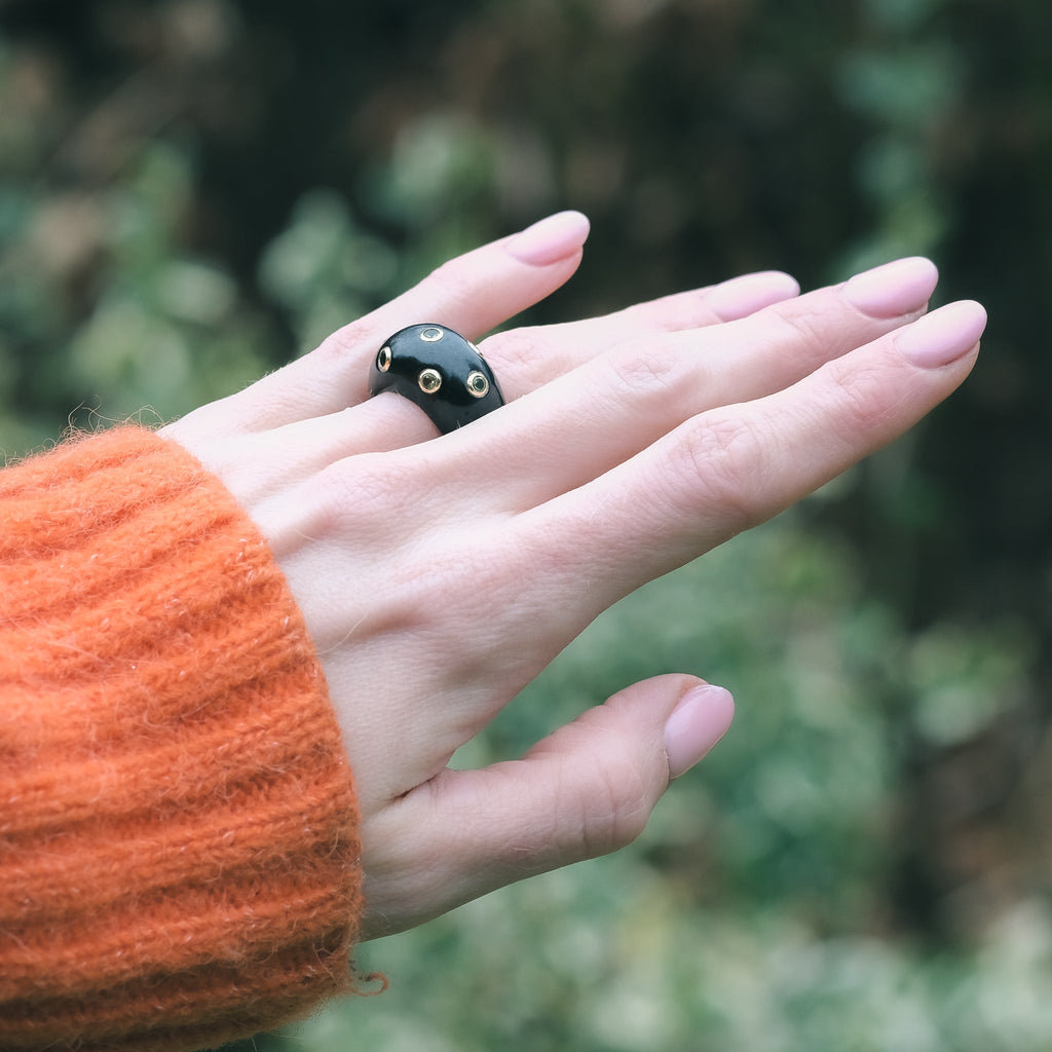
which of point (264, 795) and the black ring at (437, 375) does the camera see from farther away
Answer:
black ring at (437, 375)
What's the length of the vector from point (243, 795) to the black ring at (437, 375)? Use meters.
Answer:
0.078
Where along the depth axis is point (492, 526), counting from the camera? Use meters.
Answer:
0.275
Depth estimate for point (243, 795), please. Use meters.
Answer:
0.251
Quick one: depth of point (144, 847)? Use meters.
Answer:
0.247
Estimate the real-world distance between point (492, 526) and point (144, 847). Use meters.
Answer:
0.072
